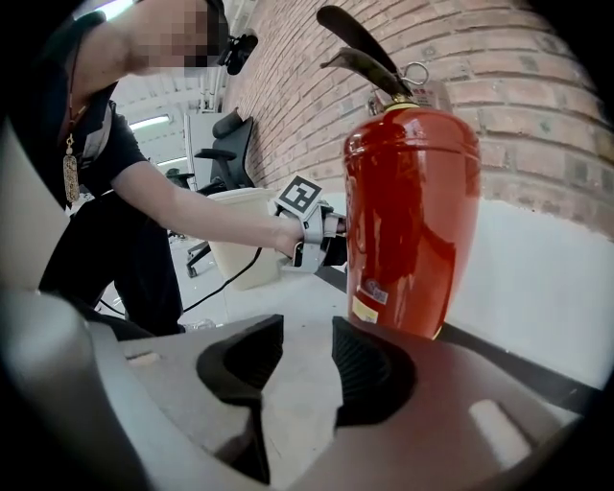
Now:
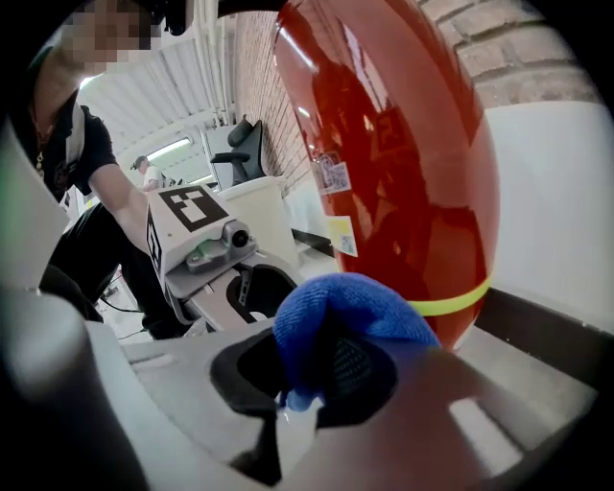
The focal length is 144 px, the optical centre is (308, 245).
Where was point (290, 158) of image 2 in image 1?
[277, 166]
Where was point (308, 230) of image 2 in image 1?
hidden
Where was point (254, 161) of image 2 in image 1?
[239, 160]
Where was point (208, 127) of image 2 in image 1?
[191, 107]
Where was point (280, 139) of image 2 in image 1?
[270, 143]
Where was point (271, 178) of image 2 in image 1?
[262, 190]
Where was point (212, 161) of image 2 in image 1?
[197, 154]
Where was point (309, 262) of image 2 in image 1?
[287, 274]
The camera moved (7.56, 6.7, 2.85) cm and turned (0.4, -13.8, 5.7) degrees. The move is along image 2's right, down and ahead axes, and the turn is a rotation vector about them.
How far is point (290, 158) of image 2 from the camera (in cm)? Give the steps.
Match in image 1: (277, 166)
Lens distortion: too large to triangulate
Estimated depth ≈ 79.0 cm
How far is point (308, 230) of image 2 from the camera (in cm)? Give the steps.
Match in image 1: hidden, so can't triangulate
Estimated depth ≈ 82.2 cm
